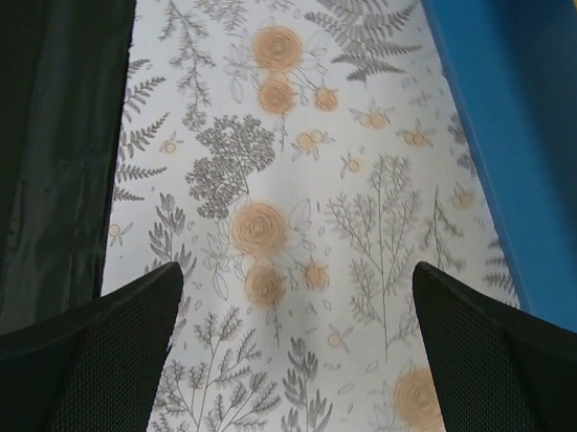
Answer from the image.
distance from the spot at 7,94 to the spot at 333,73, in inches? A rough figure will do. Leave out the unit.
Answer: 10
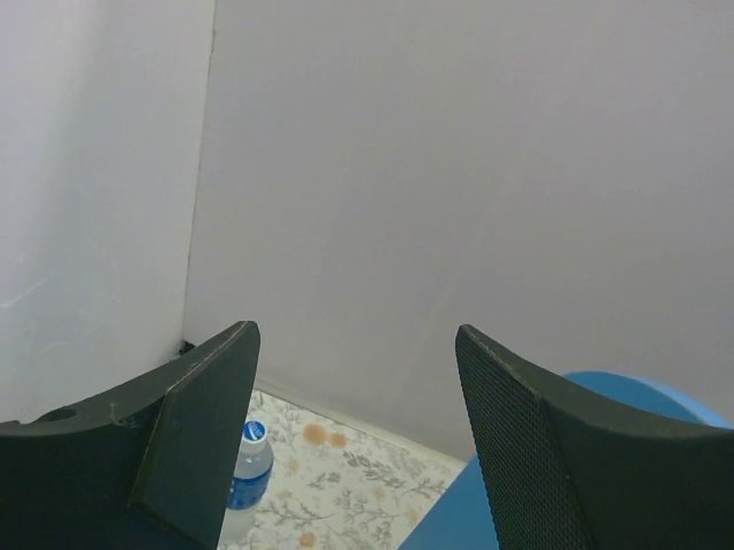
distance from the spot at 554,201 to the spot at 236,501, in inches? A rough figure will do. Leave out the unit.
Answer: 20
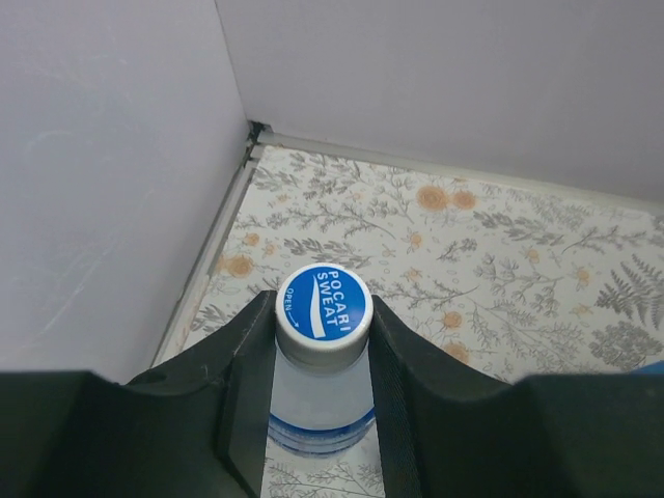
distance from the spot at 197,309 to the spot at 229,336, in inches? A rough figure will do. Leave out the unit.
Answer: 15
